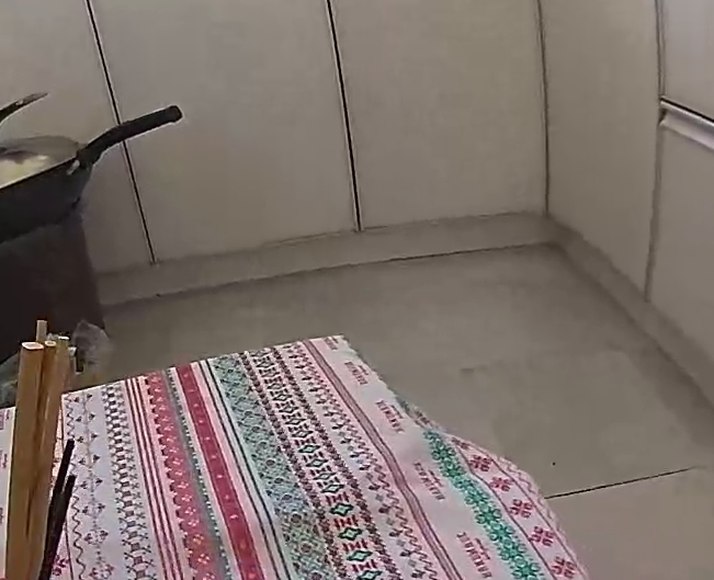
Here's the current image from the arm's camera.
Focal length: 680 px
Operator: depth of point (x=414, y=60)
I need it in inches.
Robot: ~48 inches
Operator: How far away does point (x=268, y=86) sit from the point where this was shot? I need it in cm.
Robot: ~119 centimetres
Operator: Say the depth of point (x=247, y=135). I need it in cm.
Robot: ~122 centimetres
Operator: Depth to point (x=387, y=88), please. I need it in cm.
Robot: ~124 centimetres
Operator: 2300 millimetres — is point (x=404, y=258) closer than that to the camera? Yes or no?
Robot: yes
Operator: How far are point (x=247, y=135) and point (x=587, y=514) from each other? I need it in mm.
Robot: ~856 millimetres
